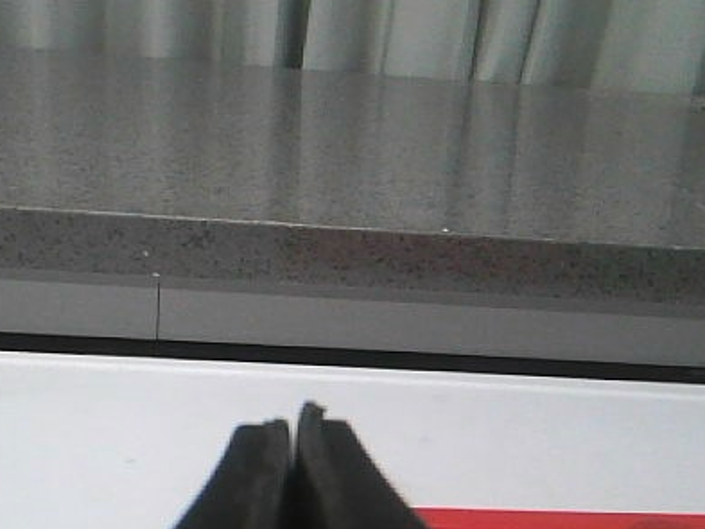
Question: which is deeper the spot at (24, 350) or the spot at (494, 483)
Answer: The spot at (24, 350)

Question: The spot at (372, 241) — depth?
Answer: About 54.8 centimeters

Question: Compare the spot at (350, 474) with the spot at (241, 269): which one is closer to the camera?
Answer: The spot at (350, 474)

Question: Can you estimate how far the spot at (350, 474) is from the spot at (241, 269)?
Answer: About 45.1 centimeters

